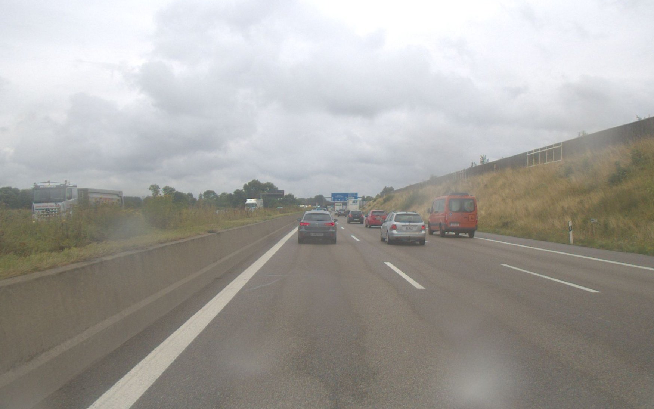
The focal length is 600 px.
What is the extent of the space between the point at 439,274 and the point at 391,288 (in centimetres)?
297

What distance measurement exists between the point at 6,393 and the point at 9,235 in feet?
14.6

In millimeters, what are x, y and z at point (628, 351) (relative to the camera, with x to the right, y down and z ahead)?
(3411, 1580, 6802)

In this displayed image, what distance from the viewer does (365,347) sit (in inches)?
264

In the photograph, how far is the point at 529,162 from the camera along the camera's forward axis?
2857 inches

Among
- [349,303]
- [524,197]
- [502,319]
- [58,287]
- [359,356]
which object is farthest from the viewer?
[524,197]

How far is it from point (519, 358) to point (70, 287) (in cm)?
450

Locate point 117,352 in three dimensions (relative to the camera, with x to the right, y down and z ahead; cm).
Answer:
(-221, 149, 638)

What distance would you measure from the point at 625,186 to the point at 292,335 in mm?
36207

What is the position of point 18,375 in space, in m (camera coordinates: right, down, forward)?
(-2.22, 1.17, 4.34)

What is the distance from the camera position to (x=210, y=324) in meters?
8.01

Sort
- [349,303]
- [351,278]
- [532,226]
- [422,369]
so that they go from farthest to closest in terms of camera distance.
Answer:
[532,226] > [351,278] > [349,303] > [422,369]

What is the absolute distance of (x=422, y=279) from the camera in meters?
13.7

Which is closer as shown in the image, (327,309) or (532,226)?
(327,309)

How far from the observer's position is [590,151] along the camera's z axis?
53110 mm

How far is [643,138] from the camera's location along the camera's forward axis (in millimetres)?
47136

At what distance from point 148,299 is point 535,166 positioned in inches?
2547

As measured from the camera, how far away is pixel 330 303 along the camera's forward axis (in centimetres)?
1000

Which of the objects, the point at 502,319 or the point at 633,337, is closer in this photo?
the point at 633,337

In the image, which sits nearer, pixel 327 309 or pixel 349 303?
pixel 327 309

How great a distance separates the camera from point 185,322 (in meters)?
8.15

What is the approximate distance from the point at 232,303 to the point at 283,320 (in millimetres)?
1800

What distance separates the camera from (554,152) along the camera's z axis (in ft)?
213
